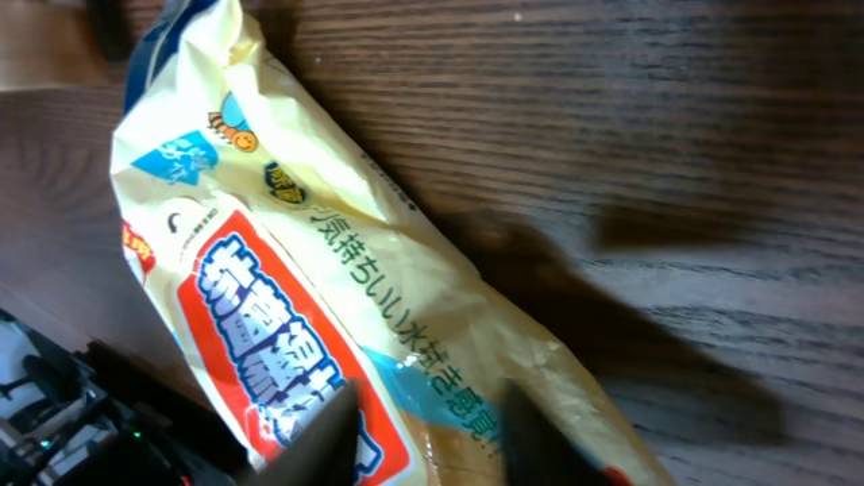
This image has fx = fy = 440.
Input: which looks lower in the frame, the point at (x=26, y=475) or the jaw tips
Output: The point at (x=26, y=475).
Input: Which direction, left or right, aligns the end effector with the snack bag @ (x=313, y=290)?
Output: Left.
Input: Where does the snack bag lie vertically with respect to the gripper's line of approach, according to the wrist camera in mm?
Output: 14mm up.
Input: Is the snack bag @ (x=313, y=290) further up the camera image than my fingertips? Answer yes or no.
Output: Yes.
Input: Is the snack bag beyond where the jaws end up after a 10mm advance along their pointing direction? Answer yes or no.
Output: Yes.
